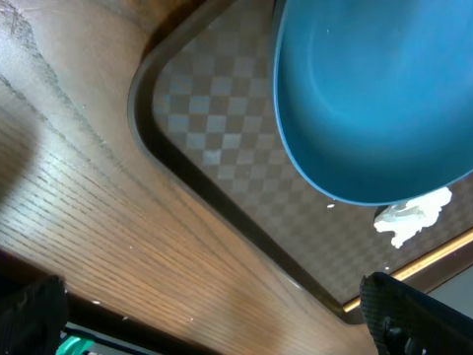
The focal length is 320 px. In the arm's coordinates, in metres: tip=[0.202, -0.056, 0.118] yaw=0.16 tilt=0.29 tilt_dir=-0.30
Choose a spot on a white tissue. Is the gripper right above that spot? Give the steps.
White tissue: at (411, 216)
Where the gripper would land: (156, 121)
Offset right in the picture ≈ 0.219 m
Offset up in the picture ≈ -0.105 m
Picture right, in the arm's axes = (cos(yaw), sin(yaw)) = (cos(0.16), sin(0.16)) = (0.987, 0.159)
Picture up, in the arm's axes = (-sin(yaw), cos(yaw)) = (-0.159, 0.987)
Move = offset right × picture right + offset up × picture up = 0.219 × (0.987, 0.159) + (-0.105) × (-0.159, 0.987) = (0.233, -0.069) m
New position = tip + move = (0.202, -0.056) + (0.233, -0.069) = (0.435, -0.125) m
Length of the move = √(0.233² + (-0.069)²) = 0.243 m
Lined up (within 0.02 m)? 0.243 ≥ 0.02, so no
